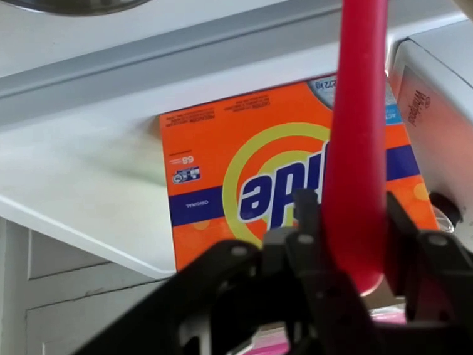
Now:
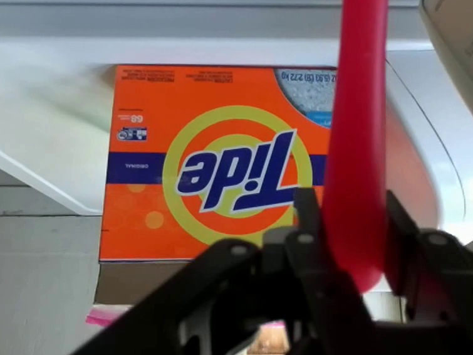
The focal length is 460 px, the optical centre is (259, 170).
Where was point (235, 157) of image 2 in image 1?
[290, 174]
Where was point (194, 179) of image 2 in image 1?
[254, 204]
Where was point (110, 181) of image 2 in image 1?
[175, 224]
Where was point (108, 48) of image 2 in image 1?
[148, 101]
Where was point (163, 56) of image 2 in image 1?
[200, 95]
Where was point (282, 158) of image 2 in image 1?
hidden
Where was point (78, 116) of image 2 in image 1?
[135, 177]
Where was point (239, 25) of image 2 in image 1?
[263, 48]
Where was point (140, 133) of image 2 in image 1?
[194, 173]
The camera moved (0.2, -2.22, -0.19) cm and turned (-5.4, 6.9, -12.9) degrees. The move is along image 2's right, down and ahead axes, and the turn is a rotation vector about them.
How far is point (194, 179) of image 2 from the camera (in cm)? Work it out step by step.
Same point in image 1: (254, 204)
Lens distortion: small
Corrected for the turn = (254, 204) rotated by (5.4, -6.9, 12.9) degrees = (196, 153)
Parallax in y = 153 - 179 = -26 px
Pixels from centre = 153 - 170 = -17 px
Depth = (focal length * move down - pixels from centre * move ahead) / parallax = (460 * (-2.22) - (-17) * (-0.19)) / (-26) = (-1021.2 - 3.23) / (-26) = -1024.43 / (-26) = 39.4 cm
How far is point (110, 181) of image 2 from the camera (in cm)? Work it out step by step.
Same point in image 1: (175, 224)
Lens distortion: small
Corrected for the turn = (175, 224) rotated by (5.4, -6.9, 12.9) degrees = (112, 155)
Parallax in y = 155 - 181 = -26 px
Pixels from centre = 155 - 170 = -15 px
Depth = (focal length * move down - pixels from centre * move ahead) / parallax = (460 * (-2.22) - (-15) * (-0.19)) / (-26) = (-1021.2 - 2.85) / (-26) = -1024.05 / (-26) = 39.4 cm
